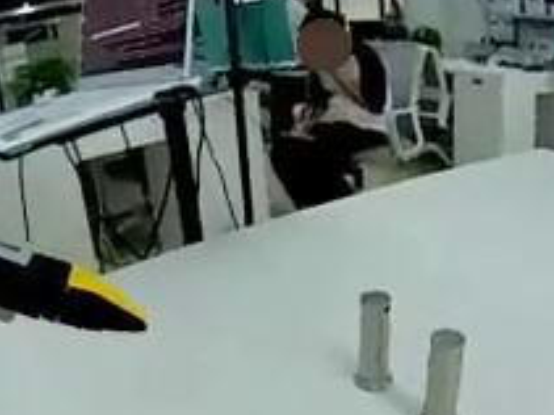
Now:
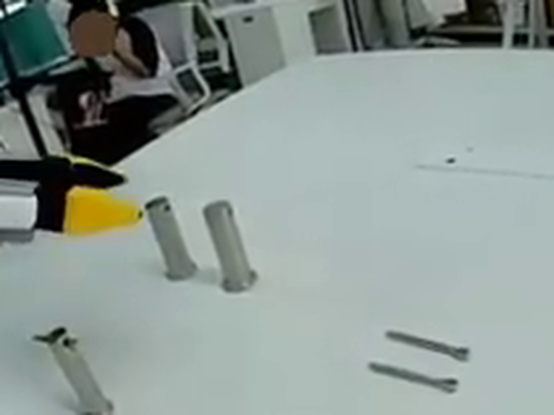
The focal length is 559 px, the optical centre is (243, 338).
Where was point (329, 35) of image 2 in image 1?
[550, 123]
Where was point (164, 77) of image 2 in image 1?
[384, 115]
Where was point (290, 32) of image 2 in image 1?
[513, 108]
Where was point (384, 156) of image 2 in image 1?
out of view
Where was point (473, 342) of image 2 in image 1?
out of view
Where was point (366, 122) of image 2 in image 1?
out of view
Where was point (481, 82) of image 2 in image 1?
out of view
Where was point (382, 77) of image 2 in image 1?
out of view
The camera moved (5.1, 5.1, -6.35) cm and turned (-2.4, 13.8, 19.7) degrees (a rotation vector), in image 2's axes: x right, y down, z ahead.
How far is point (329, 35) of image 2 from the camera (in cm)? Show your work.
Match in image 1: (550, 123)
Lens distortion: too large to triangulate
Estimated depth ≈ 345.3 cm
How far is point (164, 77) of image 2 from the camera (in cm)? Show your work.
Match in image 1: (384, 115)
Lens distortion: too large to triangulate
Estimated depth ≈ 237.8 cm
